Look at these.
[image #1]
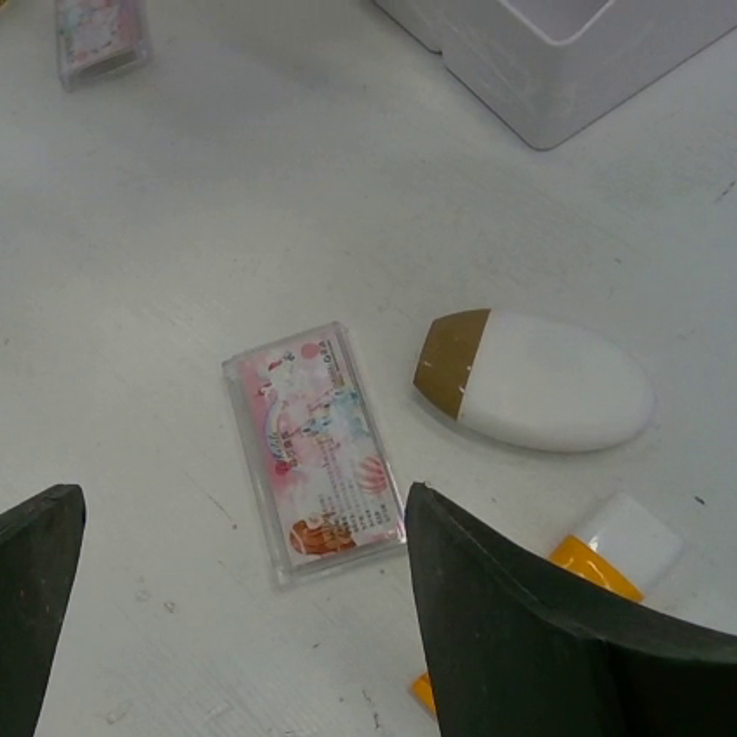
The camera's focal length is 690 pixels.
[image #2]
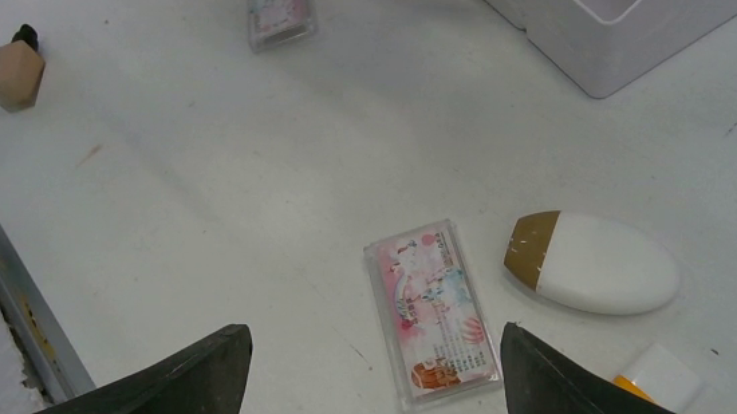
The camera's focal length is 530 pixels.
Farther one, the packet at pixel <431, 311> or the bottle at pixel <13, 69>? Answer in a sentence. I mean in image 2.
The bottle is deeper.
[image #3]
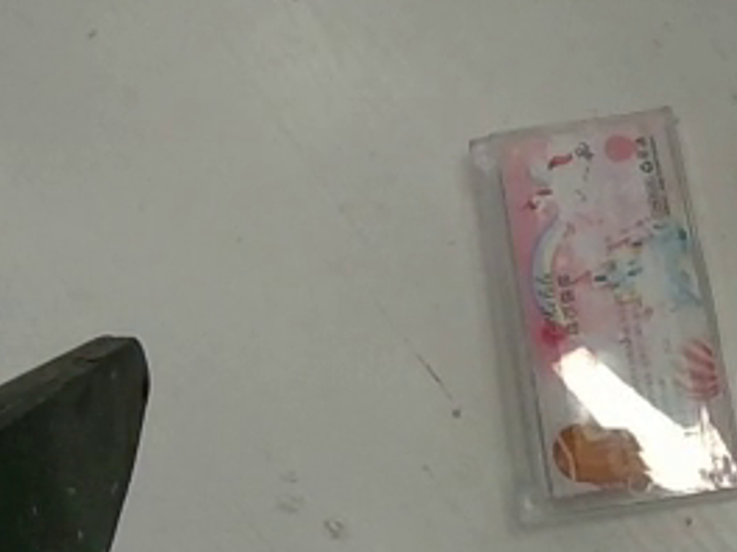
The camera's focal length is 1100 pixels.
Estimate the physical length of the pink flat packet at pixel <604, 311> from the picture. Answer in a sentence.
I make the pink flat packet at pixel <604, 311> about 11.6 cm.
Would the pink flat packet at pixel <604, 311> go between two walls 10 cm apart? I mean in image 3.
Yep.
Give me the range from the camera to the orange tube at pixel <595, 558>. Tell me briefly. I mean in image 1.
Around 26.4 cm.
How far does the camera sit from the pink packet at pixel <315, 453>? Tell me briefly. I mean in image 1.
Approximately 31.5 cm.
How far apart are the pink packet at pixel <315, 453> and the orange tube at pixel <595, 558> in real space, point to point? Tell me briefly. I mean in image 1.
About 12.3 cm apart.
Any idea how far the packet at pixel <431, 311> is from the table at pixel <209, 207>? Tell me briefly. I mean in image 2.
Roughly 21.6 cm.
